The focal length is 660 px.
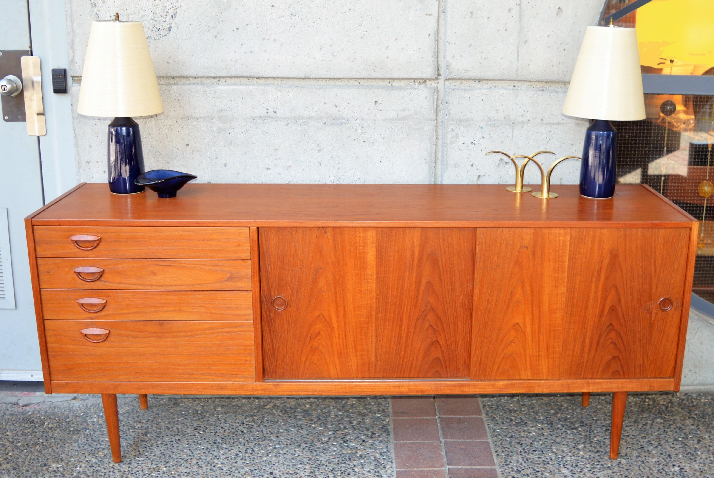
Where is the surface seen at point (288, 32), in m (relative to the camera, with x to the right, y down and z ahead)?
(-0.26, -0.79, 2.53)

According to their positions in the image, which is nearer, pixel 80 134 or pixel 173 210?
pixel 173 210

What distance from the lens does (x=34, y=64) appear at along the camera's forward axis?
8.57 ft

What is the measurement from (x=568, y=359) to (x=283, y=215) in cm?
109

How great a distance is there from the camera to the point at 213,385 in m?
2.26

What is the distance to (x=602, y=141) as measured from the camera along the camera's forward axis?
92.7 inches

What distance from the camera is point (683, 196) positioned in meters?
2.78

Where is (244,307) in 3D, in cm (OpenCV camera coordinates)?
(-38, 23, 220)

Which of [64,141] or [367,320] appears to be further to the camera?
[64,141]

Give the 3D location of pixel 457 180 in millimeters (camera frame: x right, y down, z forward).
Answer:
(408, -240, 2688)

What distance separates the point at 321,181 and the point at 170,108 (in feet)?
2.17

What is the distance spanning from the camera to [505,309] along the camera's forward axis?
2.21m

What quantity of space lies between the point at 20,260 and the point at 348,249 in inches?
60.6

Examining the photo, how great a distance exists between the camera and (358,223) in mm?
2109

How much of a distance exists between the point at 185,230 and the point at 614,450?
170 centimetres

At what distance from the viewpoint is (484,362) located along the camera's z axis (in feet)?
7.43

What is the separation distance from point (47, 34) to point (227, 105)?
0.76m

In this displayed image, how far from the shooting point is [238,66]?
8.39 feet

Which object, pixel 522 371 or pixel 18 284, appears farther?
pixel 18 284

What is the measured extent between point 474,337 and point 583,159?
2.53ft

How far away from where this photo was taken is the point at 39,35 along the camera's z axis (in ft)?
8.50
